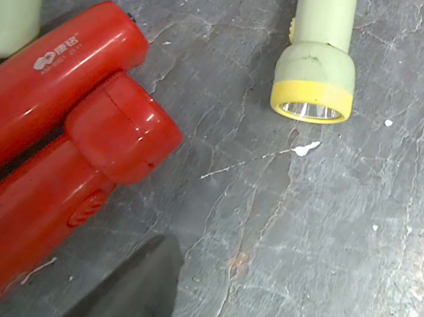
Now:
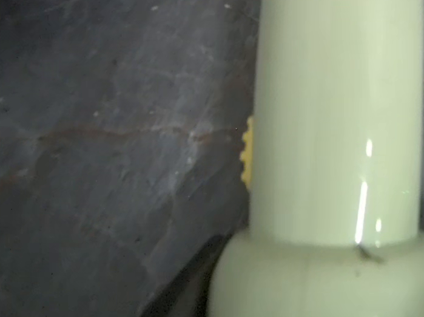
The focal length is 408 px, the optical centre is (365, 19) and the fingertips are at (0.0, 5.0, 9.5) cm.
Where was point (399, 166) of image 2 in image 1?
[347, 32]
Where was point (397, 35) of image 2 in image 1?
out of view
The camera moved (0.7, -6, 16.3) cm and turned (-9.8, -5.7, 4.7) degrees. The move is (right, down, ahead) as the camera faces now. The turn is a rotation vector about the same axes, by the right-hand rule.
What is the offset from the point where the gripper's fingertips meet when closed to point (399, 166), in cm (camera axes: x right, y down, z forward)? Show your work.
Same point in image 1: (347, 32)
Lens distortion: small
Without the rotation = (347, 32) rotated by (9.8, 5.7, -4.7) degrees = (386, -38)
Disparity in y = -38 - 166 = -204 px
Pixels from centre = -38 - 19 = -57 px
Depth = (focal length × move down - pixels from centre × move ahead) / disparity = (408 × (-6) - (-57) × 16.3) / (-204) = (-2448 - (-929.1)) / (-204) = -1518.9 / (-204) = 7.4 cm
Right of the camera ≈ 0.6 cm
Down from the camera ≈ 2.5 cm
Offset = (right, down, depth) - fingertips = (0.6, 2.5, 7.4) - (0.0, 5.0, 9.5) = (0.6, -2.5, -2.1) cm
Between the fingers? no
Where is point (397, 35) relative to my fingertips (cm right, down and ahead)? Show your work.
Same point in image 1: out of view, so can't triangulate
Estimated depth ≈ 8.2 cm
Right of the camera = (x - centre x) × depth / focal length = (397 - 365) × 8.2 / 408 = 0.6 cm
Down from the camera = (y - centre y) × depth / focal length = (35 - 19) × 8.2 / 408 = 0.3 cm
Offset = (right, down, depth) - fingertips = (0.6, 0.3, 8.2) - (0.0, 5.0, 9.5) = (0.6, -4.7, -1.3) cm
Between the fingers? no
